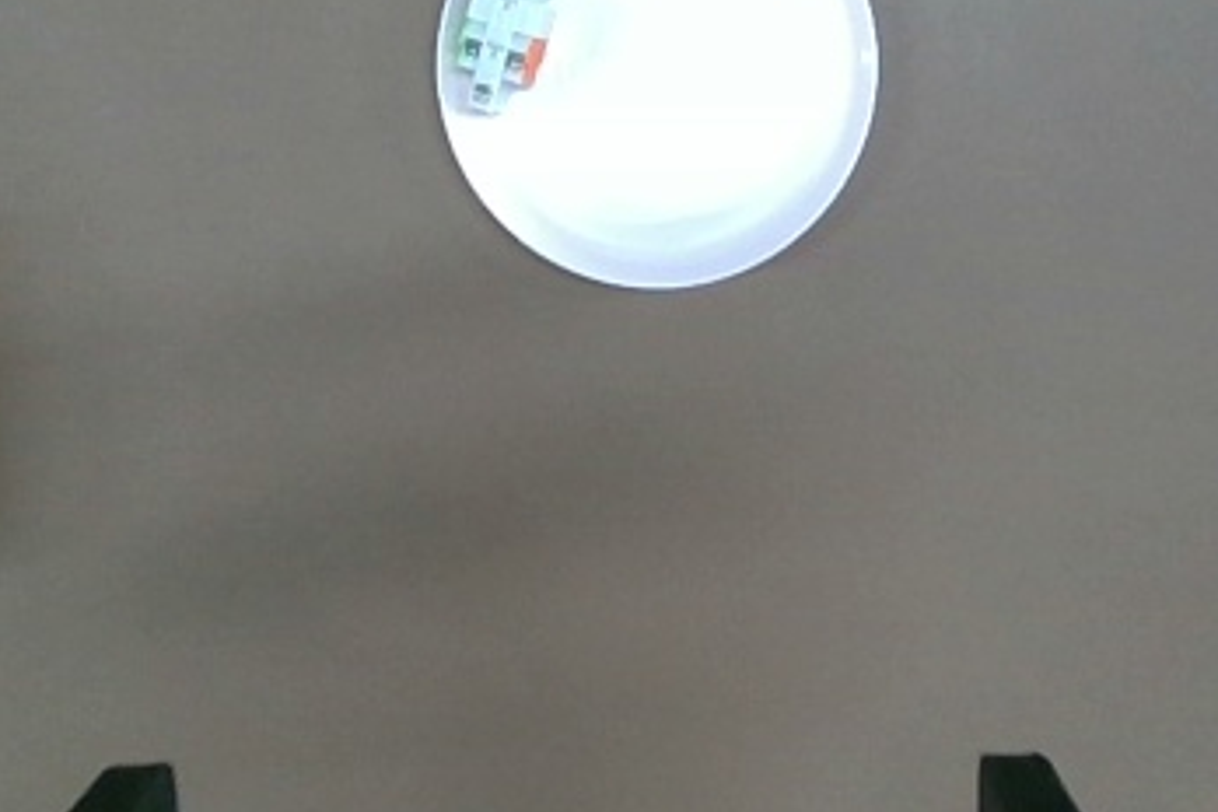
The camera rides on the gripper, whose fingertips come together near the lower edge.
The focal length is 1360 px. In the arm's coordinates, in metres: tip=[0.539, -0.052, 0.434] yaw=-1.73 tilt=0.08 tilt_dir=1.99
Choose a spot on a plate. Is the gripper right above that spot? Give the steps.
Plate: pixel (687, 127)
Where the gripper would land: (699, 275)
Gap right in the picture: about -0.005 m
Gap up in the picture: about 0.062 m
Picture right, in the arm's axes = (cos(yaw), sin(yaw)) = (cos(-1.73), sin(-1.73)) = (-0.159, -0.987)
Picture up, in the arm's axes = (-sin(yaw), cos(yaw)) = (0.987, -0.159)
Move = gap right * picture right + gap up * picture up = -0.005 * (-0.159, -0.987) + 0.062 * (0.987, -0.159) = (0.062, -0.005) m
Goal = tip + move = (0.539, -0.052) + (0.062, -0.005) = (0.601, -0.057) m
Length of the move = sqrt(0.062^2 + (-0.005)^2) = 0.062 m
Lined up (within 0.02 m)? 0.062 >= 0.02, so no
